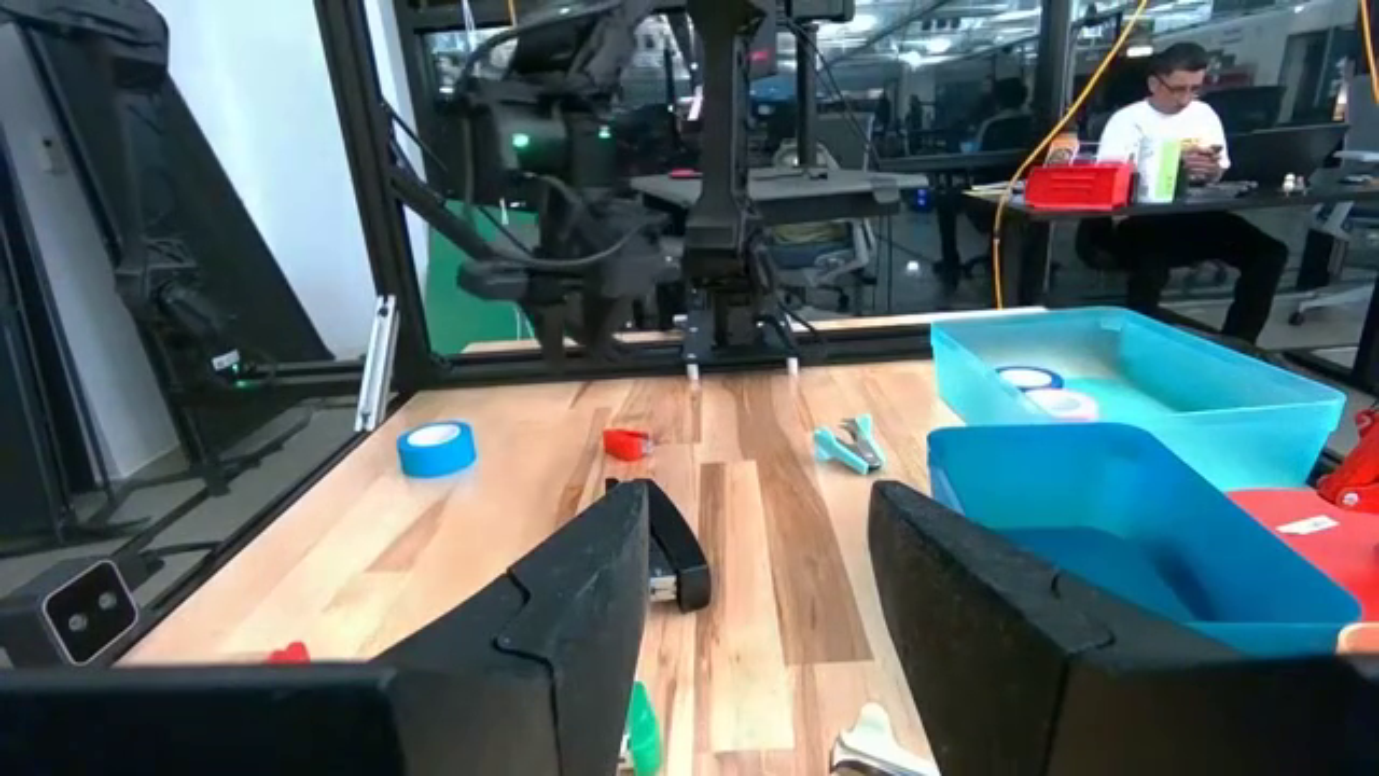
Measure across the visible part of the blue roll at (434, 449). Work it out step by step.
True size ~ 5.9 cm
Opposite edges: (399, 457), (473, 442)
Size in pixels = sqrt((473 - 399)**2 + (457 - 442)**2) = 76 px
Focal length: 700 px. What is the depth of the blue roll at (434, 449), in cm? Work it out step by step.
Distance = focal length * true size / size in pixels = 700 * 5.9 / 76 = 54.3 cm
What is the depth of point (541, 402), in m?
0.72
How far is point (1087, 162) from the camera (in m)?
2.25
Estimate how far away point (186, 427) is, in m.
2.40
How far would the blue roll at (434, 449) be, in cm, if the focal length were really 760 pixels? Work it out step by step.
Distance = focal length * true size / size in pixels = 760 * 5.9 / 76 = 59.0 cm
